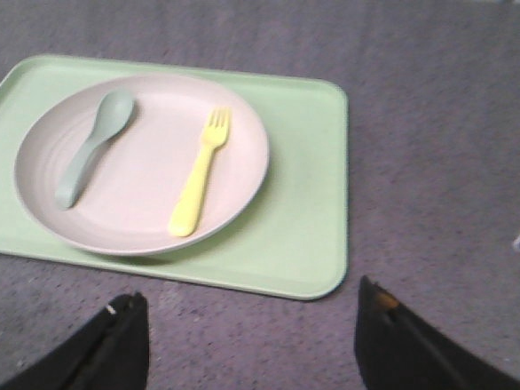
> Give the lateral move that would center the gripper on the teal spoon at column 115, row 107. [inches] Leave out the unit. Count right as positive.
-5.2
> Does reaching the light-green tray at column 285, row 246 mean moving the hand left or right?
right
> Side of the fork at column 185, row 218 with respect to the end effector: left or right?
left
> how far to the plate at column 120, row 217 from the fingertips
[inches] Leave out the unit.
11.4
> Would the hand remain short of the teal spoon following a 21 inches forward move along its axis?
nope
> How much does the wrist need to advance for the fingertips to be even with the fork, in inches? Leave out the unit.
9.6
> I need the approach-axis distance from the fingertips to the light-green tray. [inches] Leave out the unit.
9.0
